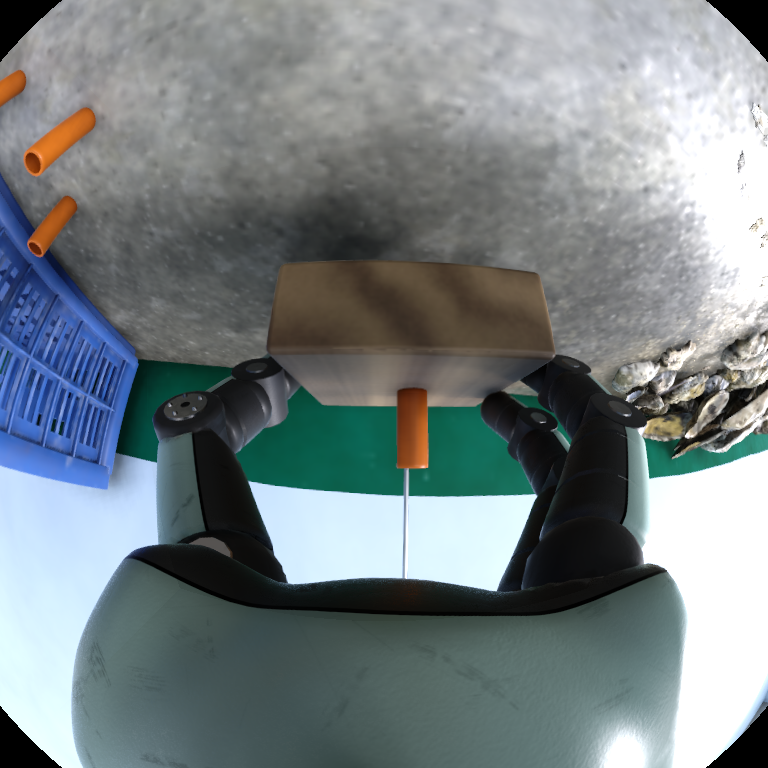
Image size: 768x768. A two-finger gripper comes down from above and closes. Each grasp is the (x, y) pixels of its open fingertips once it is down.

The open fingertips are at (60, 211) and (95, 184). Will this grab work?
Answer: No

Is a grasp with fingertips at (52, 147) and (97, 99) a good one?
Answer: Yes

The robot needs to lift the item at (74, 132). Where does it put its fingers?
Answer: [[61, 100], [88, 155]]

